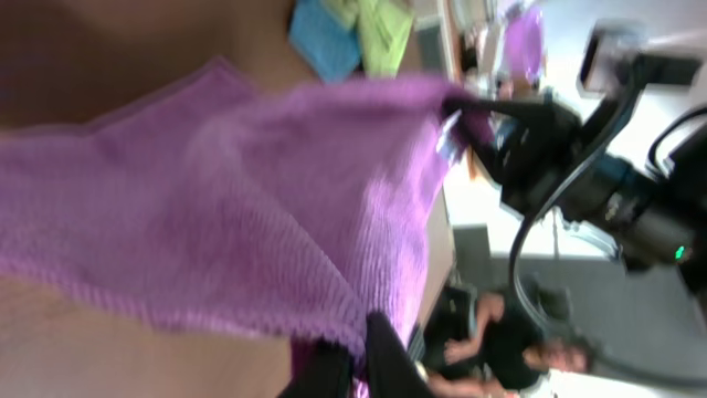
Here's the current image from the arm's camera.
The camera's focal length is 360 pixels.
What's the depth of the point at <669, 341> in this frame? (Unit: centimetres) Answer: 258.4cm.
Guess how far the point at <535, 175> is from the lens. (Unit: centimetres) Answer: 25.7cm.
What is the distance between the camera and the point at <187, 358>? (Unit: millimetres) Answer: 302mm.
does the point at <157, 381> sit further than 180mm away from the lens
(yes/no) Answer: Yes.
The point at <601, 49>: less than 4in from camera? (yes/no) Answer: No.
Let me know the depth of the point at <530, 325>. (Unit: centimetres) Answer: 179.3cm.
